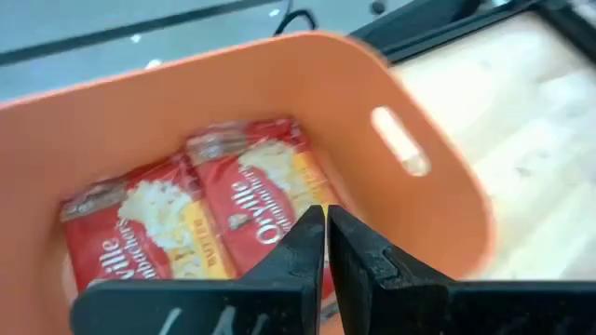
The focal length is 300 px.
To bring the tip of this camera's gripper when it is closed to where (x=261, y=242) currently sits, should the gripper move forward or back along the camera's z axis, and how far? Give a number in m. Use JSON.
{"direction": "forward", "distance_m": 0.108}

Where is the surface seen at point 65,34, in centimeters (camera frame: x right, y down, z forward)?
(-100.7, -58.1, 127.8)

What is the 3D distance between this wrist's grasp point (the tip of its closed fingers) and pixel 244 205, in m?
0.13

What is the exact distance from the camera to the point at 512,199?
1.112ft

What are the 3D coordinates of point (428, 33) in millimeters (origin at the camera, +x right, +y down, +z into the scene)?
(180, -191, 419)

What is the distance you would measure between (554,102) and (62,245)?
0.60 m

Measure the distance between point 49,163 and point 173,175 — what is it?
0.07m

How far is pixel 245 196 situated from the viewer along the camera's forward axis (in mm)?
228

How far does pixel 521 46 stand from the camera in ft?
1.58

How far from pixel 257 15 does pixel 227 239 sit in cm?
162.4

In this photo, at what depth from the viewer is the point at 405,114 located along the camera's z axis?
210 millimetres

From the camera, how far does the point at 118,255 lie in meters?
0.20

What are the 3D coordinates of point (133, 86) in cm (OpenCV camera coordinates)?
(-9.6, -4.8, 17.2)

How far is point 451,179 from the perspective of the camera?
0.642ft

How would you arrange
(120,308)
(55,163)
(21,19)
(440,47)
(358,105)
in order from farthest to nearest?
(21,19), (440,47), (358,105), (55,163), (120,308)

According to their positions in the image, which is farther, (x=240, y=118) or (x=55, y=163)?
(x=240, y=118)

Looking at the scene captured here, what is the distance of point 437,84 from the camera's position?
39.8 centimetres

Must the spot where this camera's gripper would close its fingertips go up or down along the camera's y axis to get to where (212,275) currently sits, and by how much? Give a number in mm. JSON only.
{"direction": "down", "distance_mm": 52}

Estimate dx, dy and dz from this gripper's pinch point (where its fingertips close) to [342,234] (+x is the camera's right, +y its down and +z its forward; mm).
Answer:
(2, -1, -25)

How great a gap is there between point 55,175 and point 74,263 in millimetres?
58

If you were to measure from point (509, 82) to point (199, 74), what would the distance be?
0.45m

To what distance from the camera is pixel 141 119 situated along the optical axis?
191mm

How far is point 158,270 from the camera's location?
198 millimetres

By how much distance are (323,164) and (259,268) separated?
0.23 m

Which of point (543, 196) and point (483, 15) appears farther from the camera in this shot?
point (483, 15)

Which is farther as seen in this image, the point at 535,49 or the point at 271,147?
the point at 535,49

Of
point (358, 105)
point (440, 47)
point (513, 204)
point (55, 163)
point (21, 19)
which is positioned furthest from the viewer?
point (21, 19)
